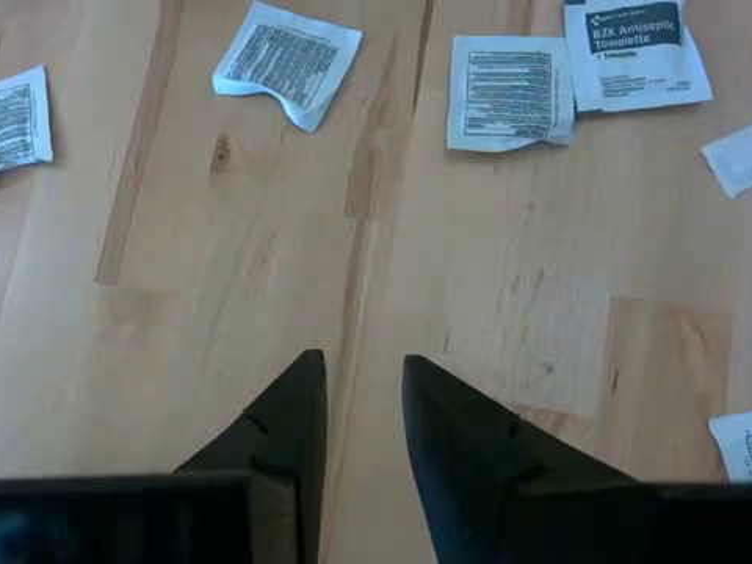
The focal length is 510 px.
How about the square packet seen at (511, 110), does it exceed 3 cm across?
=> Yes.
